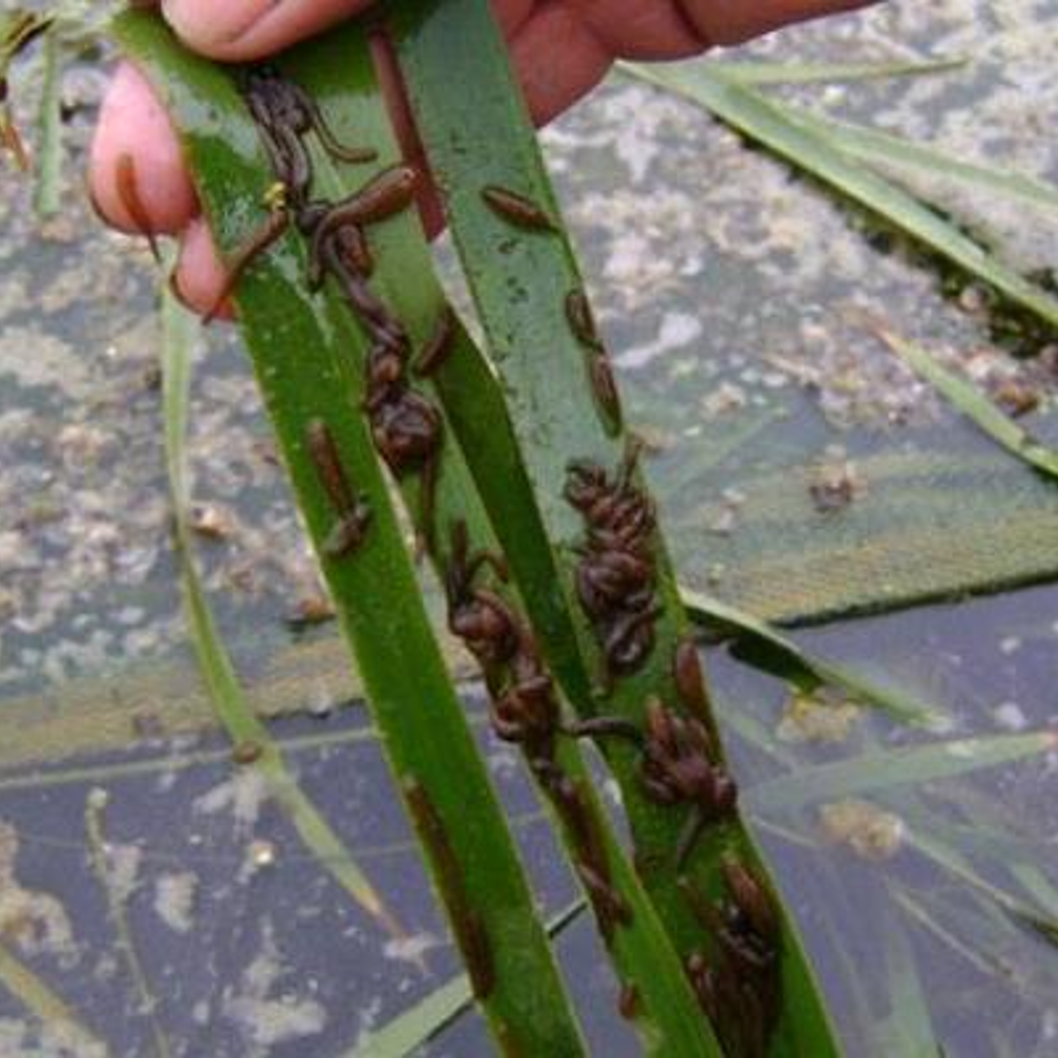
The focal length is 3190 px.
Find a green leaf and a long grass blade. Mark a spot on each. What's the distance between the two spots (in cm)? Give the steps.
Green leaf: at (212, 644), depth ~ 77.7 cm
Long grass blade: at (366, 551), depth ~ 61.6 cm
Offset across the image ~ 5.2 cm
Depth offset = 77.7 - 61.6 = 16.1 cm
Distance = sqrt(offset across the image**2 + depth offset**2) = sqrt(5.2**2 + 16.1**2) = 16.9 cm
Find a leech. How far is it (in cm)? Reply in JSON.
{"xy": [453, 890], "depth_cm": 61.1}
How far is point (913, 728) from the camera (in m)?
0.769
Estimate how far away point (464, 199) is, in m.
0.637
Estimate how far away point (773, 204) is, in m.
0.886
